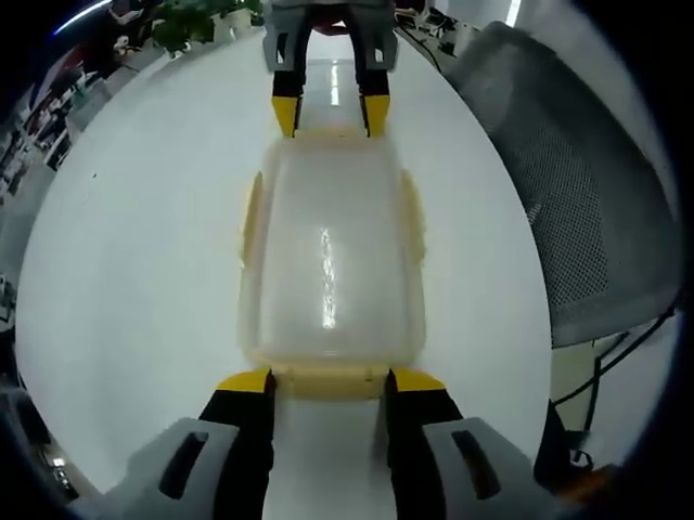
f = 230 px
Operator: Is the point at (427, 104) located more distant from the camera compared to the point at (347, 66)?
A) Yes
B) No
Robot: B
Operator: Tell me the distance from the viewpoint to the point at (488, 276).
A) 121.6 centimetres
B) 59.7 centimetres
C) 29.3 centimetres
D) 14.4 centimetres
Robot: D
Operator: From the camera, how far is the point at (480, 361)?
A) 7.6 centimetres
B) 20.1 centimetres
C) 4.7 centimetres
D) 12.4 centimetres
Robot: D
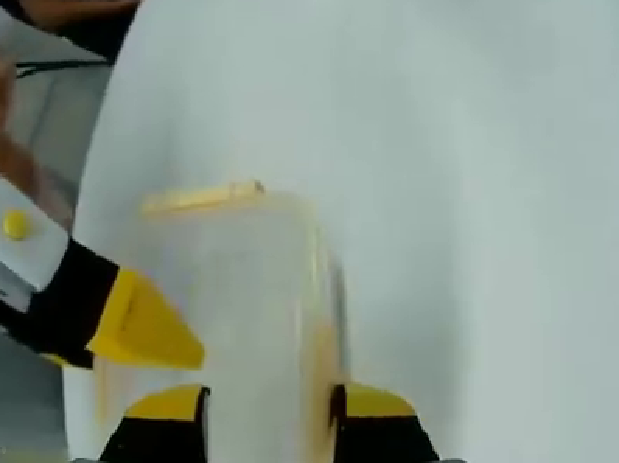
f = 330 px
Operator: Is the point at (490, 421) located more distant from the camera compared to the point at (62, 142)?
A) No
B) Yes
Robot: A
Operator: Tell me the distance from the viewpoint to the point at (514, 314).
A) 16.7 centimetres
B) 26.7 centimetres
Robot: A
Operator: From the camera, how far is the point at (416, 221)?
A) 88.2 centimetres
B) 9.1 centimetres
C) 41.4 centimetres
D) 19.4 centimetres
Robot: D
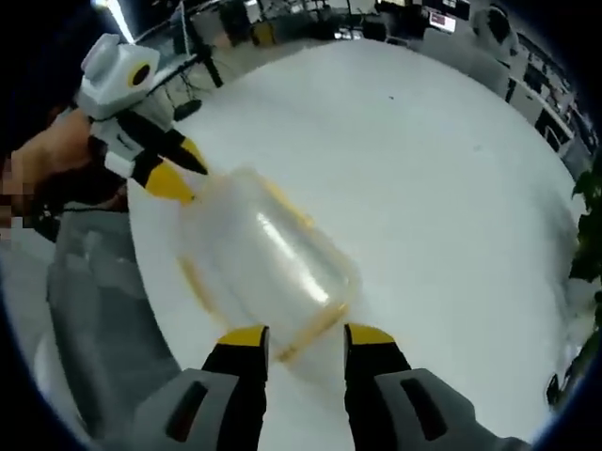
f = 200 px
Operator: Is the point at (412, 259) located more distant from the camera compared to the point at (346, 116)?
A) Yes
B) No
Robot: B
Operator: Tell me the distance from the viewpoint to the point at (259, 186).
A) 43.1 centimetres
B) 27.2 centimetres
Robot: B
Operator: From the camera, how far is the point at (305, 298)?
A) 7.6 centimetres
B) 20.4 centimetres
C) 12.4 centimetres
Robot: B
